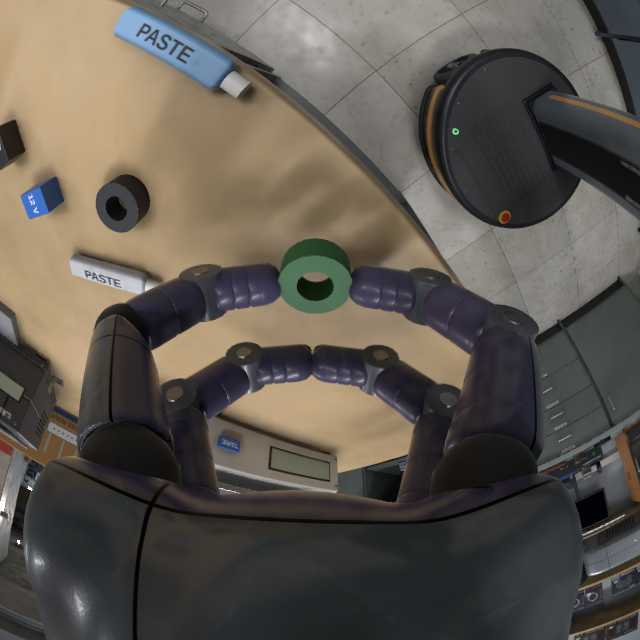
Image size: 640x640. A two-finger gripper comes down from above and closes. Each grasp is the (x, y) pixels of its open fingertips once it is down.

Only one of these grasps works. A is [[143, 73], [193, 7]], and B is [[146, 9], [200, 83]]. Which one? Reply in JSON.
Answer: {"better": "A", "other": "too_narrow"}

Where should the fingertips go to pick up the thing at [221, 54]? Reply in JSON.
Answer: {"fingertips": [[160, 85], [212, 15]]}

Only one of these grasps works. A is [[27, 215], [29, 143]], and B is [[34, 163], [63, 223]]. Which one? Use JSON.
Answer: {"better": "B", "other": "slips"}

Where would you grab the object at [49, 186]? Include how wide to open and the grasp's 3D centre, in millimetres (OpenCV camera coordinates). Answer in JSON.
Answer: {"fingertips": [[37, 167], [56, 221]], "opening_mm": 43, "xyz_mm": [-185, -84, 110]}

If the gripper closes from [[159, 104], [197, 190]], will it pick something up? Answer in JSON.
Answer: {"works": false, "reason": "misses"}

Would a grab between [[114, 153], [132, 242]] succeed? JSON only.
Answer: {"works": true}

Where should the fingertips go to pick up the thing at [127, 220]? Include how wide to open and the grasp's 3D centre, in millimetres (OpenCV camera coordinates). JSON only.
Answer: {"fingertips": [[103, 165], [150, 234]], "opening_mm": 54, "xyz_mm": [-113, -70, 126]}

